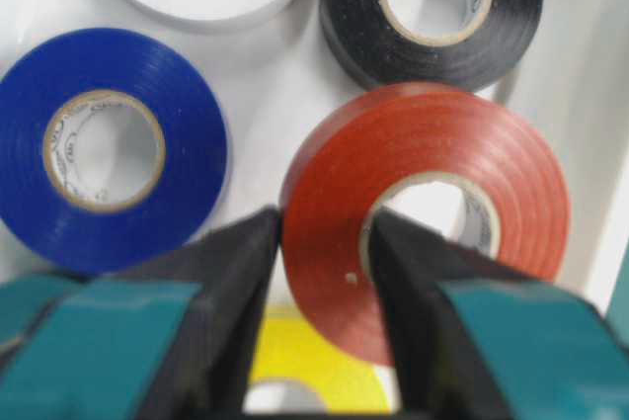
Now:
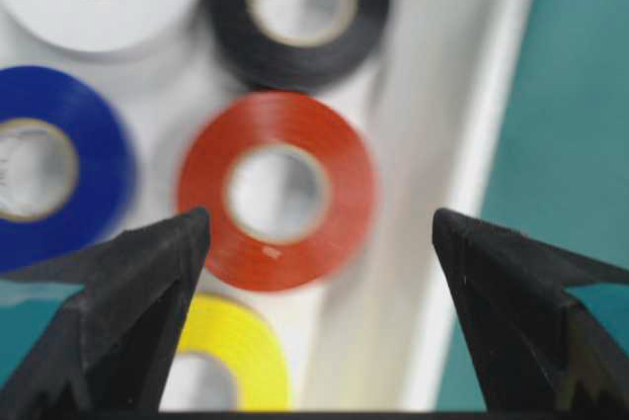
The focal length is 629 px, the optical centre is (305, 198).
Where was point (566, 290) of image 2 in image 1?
on the gripper
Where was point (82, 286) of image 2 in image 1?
on the gripper
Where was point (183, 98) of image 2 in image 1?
[285, 82]
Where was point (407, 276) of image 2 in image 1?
hidden
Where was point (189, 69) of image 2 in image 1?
[295, 50]
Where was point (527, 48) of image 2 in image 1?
out of view
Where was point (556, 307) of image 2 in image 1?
on the gripper
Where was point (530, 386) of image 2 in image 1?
on the gripper
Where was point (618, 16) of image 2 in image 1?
out of view
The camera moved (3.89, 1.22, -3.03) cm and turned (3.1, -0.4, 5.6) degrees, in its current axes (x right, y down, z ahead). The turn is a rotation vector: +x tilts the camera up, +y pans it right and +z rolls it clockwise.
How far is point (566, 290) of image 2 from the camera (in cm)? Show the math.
In image 1: it moves with the camera, so can't triangulate
Depth ≈ 9.8 cm
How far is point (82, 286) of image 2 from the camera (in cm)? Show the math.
In image 1: it moves with the camera, so can't triangulate
Depth ≈ 10.5 cm
